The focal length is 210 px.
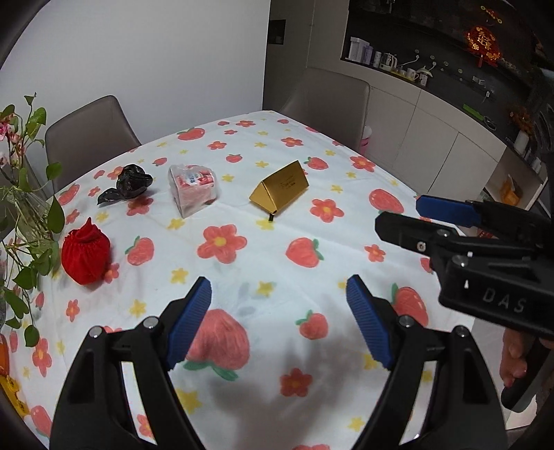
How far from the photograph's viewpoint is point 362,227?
32.8 centimetres

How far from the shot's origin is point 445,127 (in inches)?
47.72

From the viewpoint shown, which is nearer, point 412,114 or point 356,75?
point 412,114

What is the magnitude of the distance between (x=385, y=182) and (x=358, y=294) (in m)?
0.401

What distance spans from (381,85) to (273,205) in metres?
1.952

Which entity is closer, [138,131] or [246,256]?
[246,256]

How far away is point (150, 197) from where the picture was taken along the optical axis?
332 millimetres

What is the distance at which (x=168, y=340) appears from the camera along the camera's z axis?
0.065m

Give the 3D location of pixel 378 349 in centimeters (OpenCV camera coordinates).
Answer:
(4.1, 5.0, 6.8)

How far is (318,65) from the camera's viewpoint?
181.8 cm

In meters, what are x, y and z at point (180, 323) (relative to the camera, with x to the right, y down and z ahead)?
(-0.041, 0.041, 0.076)

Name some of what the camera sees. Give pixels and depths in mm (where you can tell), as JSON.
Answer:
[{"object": "strawberry-print tablecloth", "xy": [263, 263], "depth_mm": 269}, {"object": "crumpled black bag", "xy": [130, 185], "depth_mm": 298}, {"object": "red cloth pouch", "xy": [85, 254]}, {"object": "gold box", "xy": [280, 189], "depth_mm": 317}]

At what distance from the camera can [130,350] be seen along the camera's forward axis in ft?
0.189

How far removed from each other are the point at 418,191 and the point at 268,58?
249.6cm

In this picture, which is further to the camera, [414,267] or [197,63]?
[197,63]

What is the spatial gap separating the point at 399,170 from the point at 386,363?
6.950ft

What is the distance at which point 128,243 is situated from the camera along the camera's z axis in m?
0.264

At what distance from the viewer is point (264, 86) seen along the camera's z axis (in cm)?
254.7
